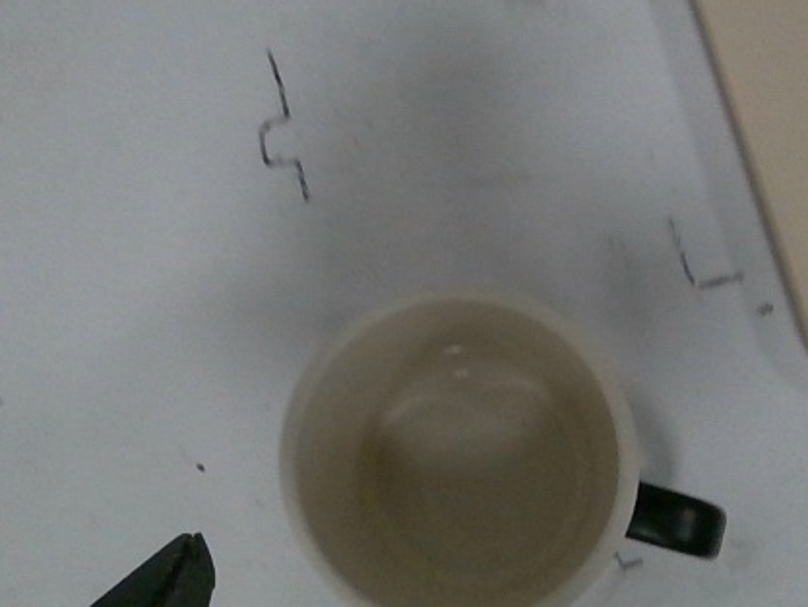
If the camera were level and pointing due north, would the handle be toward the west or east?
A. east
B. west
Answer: A
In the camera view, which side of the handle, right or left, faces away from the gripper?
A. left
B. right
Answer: B
